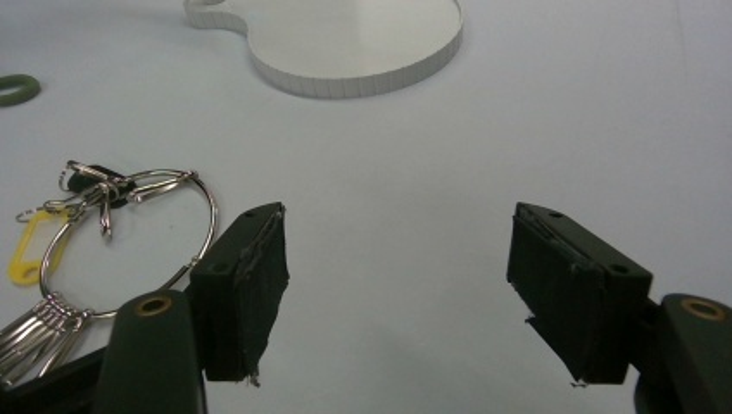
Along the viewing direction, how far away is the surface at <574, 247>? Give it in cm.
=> 7.6 centimeters
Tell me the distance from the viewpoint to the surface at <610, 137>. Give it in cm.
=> 21.3 centimeters
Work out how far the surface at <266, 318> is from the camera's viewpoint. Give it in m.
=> 0.081 meters
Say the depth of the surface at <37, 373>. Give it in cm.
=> 15.2 centimeters
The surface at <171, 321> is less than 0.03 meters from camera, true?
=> no
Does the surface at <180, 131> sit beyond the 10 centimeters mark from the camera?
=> yes
